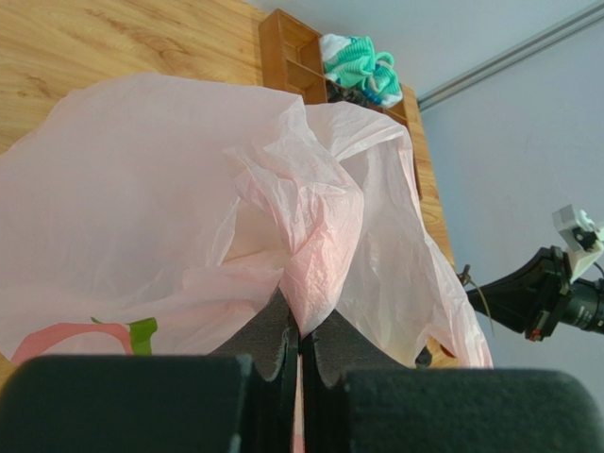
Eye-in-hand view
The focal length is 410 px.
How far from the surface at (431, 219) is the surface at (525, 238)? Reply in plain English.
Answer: It's about 20 cm.
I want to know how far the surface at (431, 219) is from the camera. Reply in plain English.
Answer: Its depth is about 90 cm.
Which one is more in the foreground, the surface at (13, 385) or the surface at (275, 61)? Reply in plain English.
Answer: The surface at (13, 385) is closest.
